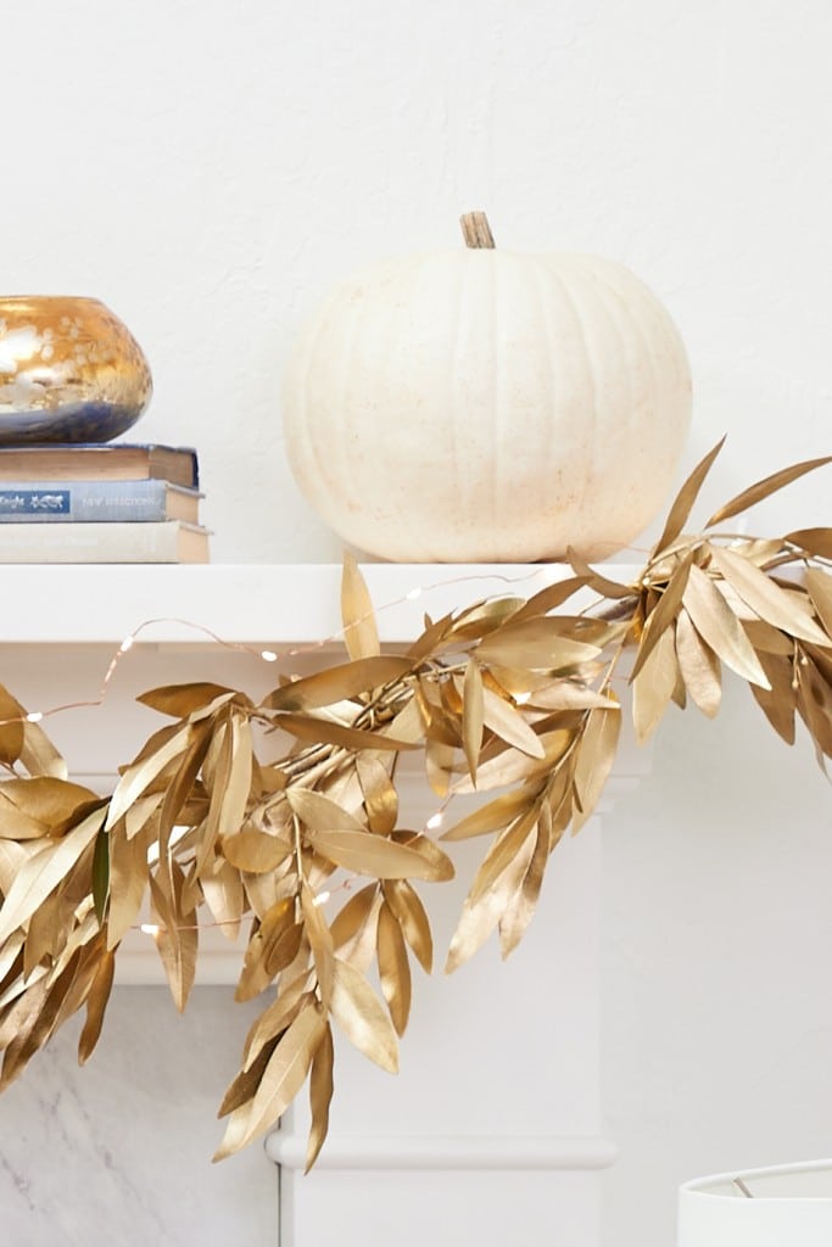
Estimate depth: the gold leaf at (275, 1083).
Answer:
1.154 m
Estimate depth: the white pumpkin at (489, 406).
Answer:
1.309 m
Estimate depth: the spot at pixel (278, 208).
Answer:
1.608 m
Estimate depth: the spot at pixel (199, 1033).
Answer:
1.606 m
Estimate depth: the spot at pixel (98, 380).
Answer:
1.344 m
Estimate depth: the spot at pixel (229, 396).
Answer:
1.607 m
